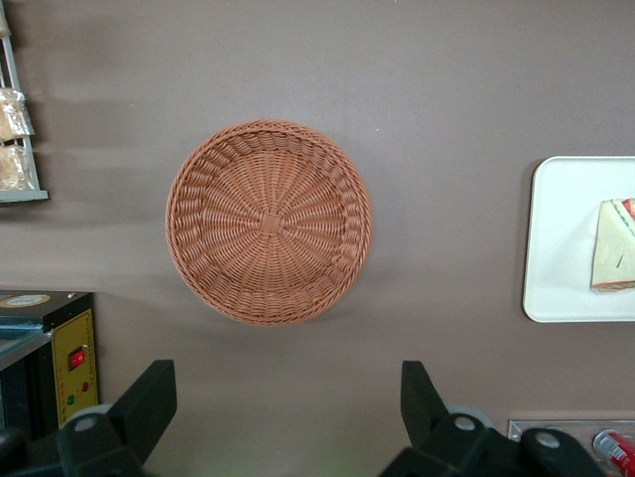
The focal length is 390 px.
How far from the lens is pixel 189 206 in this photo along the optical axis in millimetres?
564

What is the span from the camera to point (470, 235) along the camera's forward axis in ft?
2.00

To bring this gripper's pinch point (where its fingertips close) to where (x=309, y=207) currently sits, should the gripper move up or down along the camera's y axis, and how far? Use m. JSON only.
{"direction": "up", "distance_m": 0.108}

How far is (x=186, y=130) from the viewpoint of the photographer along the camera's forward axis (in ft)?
1.89

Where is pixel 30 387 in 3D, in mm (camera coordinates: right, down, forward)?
(-374, 185, 494)

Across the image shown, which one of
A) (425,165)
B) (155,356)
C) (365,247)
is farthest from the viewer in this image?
(155,356)

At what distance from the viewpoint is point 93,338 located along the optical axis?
2.007 ft

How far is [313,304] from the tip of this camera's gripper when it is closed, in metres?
0.41

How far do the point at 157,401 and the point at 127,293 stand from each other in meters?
0.54

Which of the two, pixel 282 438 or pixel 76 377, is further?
pixel 282 438

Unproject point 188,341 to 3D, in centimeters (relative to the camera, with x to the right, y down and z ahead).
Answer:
(-21.6, 15.9, 62.8)

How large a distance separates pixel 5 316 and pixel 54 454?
1.747ft

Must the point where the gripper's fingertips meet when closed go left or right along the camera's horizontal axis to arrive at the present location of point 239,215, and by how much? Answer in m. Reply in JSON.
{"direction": "left", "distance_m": 0.110}

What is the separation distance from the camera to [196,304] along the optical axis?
24.33 inches

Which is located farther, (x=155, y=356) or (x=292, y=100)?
(x=155, y=356)

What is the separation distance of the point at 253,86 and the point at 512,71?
1.266 feet

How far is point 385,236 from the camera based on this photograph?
605 millimetres

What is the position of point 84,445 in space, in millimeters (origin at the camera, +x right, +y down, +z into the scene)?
(-59, 51, 97)

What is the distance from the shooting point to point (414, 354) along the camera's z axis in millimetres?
638

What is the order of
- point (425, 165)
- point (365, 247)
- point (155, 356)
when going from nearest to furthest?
point (365, 247)
point (425, 165)
point (155, 356)

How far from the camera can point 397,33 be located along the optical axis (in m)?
0.56

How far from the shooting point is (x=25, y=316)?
0.50 meters

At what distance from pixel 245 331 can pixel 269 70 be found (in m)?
0.41

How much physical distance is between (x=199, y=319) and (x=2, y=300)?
28.0cm

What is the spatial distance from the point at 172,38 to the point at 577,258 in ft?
2.33

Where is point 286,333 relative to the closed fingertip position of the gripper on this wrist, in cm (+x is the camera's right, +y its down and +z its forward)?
(-4.3, 9.4, 46.4)

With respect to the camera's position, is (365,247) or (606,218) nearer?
(365,247)
